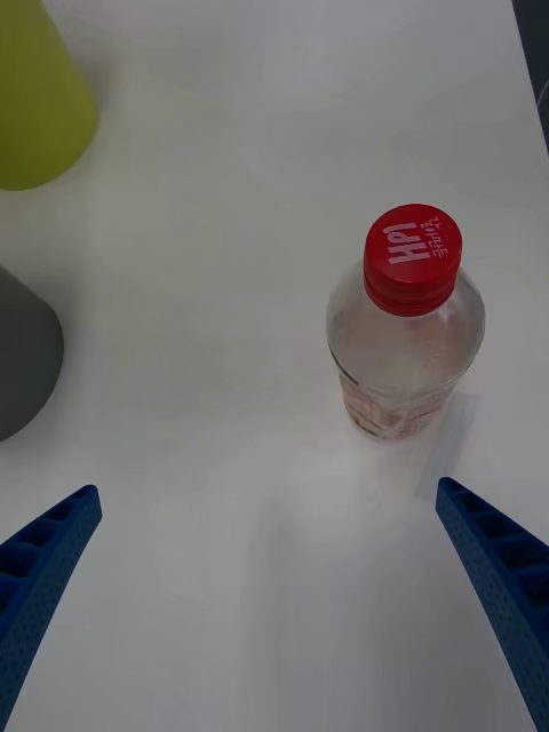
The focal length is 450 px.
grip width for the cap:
3 centimetres.
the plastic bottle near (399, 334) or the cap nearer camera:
The cap.
